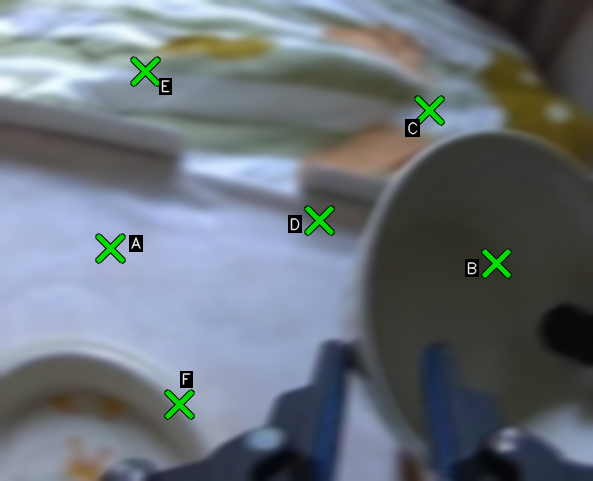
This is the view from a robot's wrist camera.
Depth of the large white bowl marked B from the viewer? 0.153m.
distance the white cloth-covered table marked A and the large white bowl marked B 0.284m.
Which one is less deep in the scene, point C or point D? Point D.
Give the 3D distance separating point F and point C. 0.712m.
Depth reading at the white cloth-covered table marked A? 0.332m.
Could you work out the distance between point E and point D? 0.410m.
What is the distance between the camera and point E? 0.616m.
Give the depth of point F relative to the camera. 0.246m.
